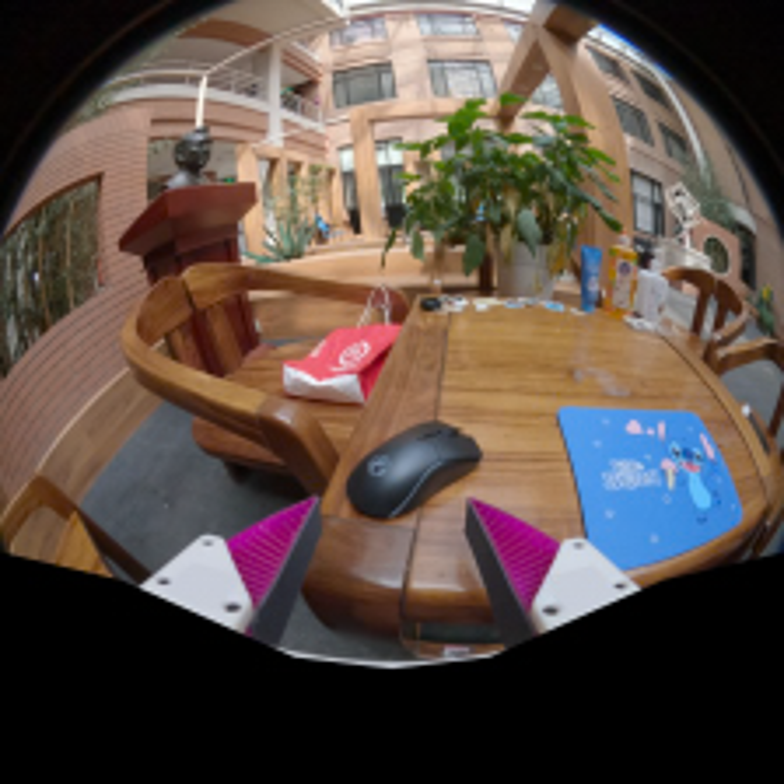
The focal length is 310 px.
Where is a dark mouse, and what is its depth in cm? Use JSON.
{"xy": [411, 467], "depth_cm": 23.4}
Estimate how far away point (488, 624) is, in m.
0.169
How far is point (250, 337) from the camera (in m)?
1.649
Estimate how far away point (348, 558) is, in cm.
19.8
